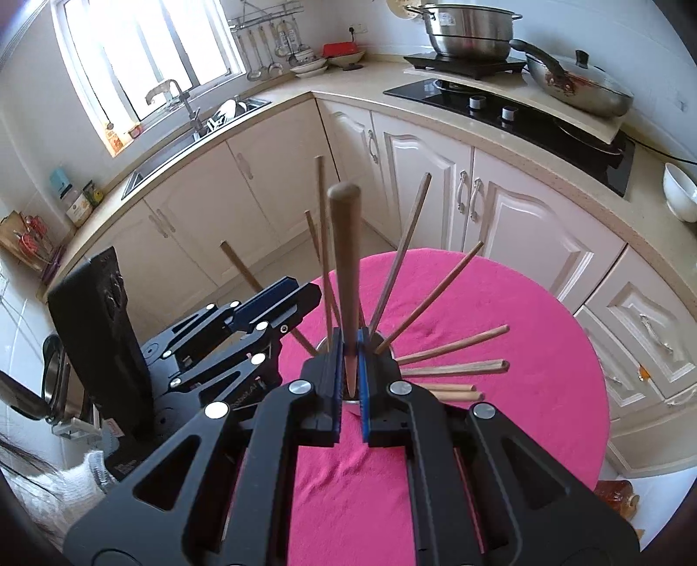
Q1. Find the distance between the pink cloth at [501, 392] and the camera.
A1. about 10.6 inches

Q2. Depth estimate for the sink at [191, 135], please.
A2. about 44.8 inches

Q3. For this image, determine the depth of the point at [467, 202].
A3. about 25.8 inches

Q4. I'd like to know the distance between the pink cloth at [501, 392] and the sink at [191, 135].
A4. about 63.6 inches

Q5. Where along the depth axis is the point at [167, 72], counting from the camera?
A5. about 36.9 inches

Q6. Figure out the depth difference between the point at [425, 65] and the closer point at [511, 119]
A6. about 4.9 inches

